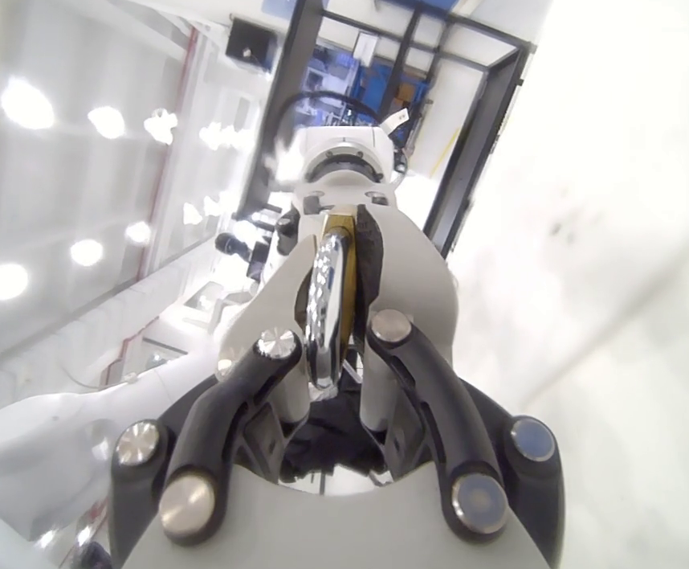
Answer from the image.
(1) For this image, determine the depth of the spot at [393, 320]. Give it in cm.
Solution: 9cm
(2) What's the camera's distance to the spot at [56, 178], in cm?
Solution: 374cm
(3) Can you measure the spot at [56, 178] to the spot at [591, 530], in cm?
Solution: 483cm
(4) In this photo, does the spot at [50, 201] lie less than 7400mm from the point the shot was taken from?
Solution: yes
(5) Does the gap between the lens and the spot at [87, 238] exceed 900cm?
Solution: no
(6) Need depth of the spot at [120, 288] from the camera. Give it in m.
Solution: 5.41m
